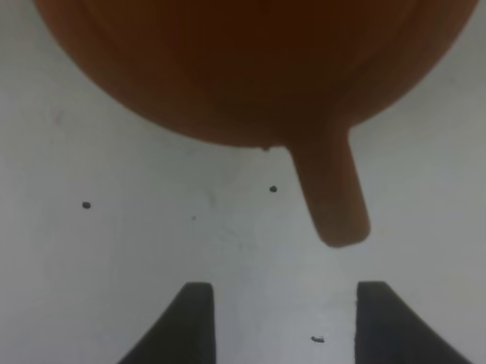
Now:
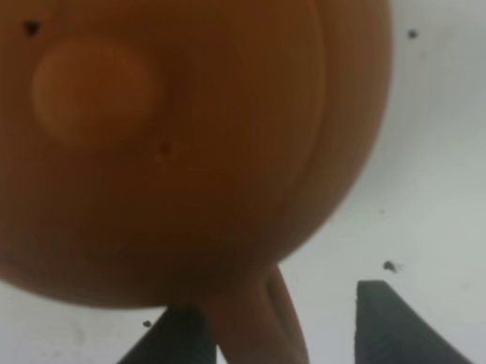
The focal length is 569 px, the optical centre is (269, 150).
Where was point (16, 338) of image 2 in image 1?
[152, 207]
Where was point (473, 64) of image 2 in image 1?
out of view
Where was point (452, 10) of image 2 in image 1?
out of view
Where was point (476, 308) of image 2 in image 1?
out of view
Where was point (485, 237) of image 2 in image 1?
out of view
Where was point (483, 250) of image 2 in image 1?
out of view
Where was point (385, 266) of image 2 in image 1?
out of view
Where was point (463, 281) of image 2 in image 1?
out of view
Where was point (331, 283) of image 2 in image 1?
[455, 149]
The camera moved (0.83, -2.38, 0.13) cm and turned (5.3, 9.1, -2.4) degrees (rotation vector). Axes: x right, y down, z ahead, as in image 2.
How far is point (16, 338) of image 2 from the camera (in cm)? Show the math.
Same point in image 1: (152, 207)
Lens distortion: small
With the camera's turn undone = (152, 207) rotated by (-5.3, -9.1, 2.4) degrees = (48, 258)
Parallax in y = 258 - 338 = -80 px
Pixels from centre = 258 - 150 = 108 px
Depth = (focal length * move down - pixels from centre * move ahead) / parallax = (569 * (-2.38) - 108 * 0.13) / (-80) = (-1354.22 - 14.04) / (-80) = -1368.26 / (-80) = 17.1 cm
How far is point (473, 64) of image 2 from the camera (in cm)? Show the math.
Same point in image 1: out of view, so can't triangulate
Estimated depth ≈ 15.6 cm
